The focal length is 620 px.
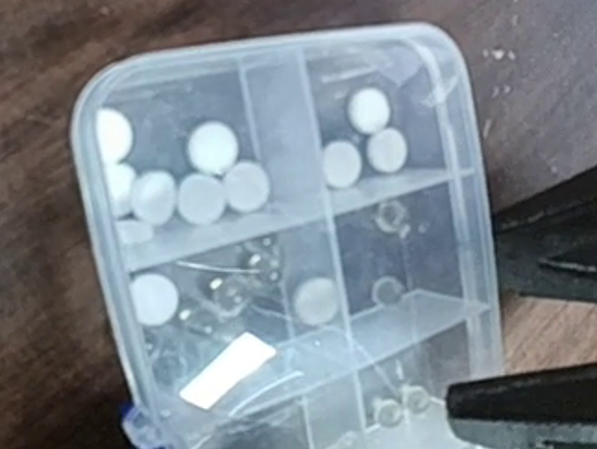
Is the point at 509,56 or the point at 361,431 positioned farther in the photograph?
the point at 509,56

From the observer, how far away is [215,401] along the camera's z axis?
3.68 inches

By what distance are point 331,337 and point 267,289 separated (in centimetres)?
1.5

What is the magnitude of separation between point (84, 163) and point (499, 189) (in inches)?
3.82

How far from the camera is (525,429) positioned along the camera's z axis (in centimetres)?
9.1

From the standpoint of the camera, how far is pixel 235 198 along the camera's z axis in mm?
100

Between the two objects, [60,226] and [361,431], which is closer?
[60,226]

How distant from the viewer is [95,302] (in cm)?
9.4

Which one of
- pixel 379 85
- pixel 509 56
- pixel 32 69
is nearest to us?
pixel 32 69

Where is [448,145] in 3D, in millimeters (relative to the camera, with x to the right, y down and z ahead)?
(26, -14, 106)

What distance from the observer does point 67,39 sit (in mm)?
89

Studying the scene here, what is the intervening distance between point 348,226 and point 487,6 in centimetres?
6.6

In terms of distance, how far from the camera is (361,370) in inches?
4.28

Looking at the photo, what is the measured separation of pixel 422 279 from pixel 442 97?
0.033 m

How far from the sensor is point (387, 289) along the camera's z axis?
0.113m

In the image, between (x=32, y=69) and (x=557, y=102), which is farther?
(x=557, y=102)

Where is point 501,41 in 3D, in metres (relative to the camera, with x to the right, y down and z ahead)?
(0.048, -0.042, 0.137)

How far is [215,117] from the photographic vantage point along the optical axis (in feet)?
0.318

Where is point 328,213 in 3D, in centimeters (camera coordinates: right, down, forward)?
(0.5, -0.2, 10.5)

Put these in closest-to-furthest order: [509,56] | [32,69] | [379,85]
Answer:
[32,69], [379,85], [509,56]

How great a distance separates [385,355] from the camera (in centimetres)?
11.0

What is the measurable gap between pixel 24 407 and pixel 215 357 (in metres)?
0.032

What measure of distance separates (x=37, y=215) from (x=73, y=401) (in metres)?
0.031
